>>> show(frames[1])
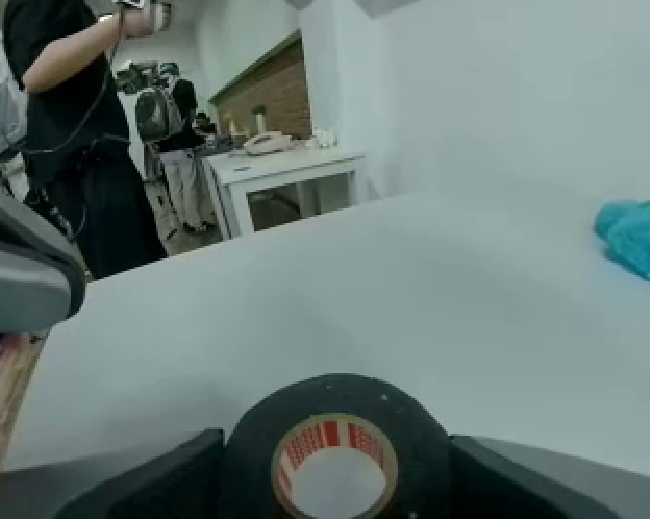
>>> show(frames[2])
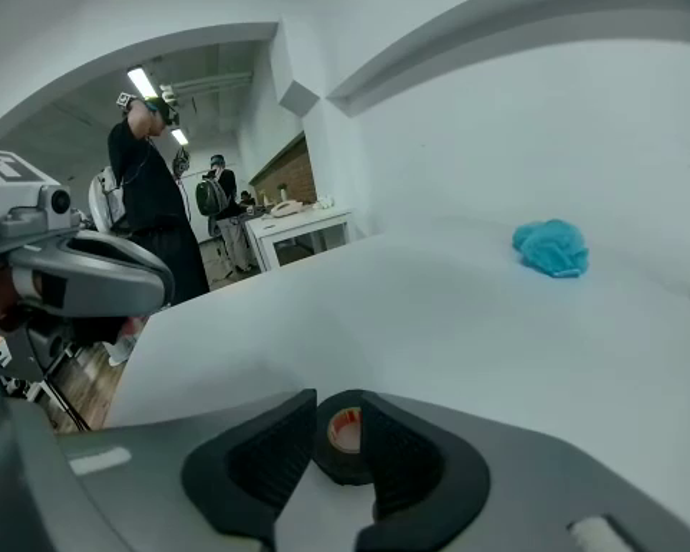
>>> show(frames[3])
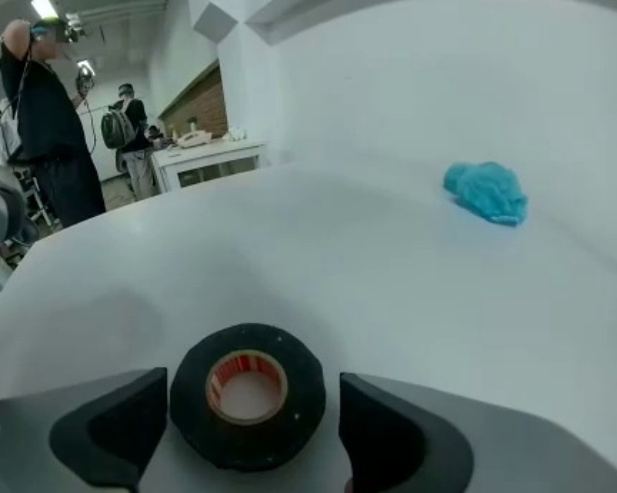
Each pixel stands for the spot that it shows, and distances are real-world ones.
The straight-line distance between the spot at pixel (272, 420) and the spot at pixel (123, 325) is 13.6 cm.
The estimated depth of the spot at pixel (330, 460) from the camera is 7.2 cm.
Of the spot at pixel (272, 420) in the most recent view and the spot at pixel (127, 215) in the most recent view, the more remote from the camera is the spot at pixel (127, 215) in the most recent view.
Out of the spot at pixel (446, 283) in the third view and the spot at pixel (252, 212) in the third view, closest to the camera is the spot at pixel (446, 283) in the third view.
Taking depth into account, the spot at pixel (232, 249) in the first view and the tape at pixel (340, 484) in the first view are 39.6 cm apart.
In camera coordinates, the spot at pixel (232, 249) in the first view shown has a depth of 49.2 cm.
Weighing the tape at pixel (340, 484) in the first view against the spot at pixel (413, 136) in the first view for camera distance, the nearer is the tape at pixel (340, 484) in the first view.
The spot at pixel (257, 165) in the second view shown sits 365.9 cm from the camera.
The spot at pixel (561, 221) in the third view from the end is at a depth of 45.3 cm.
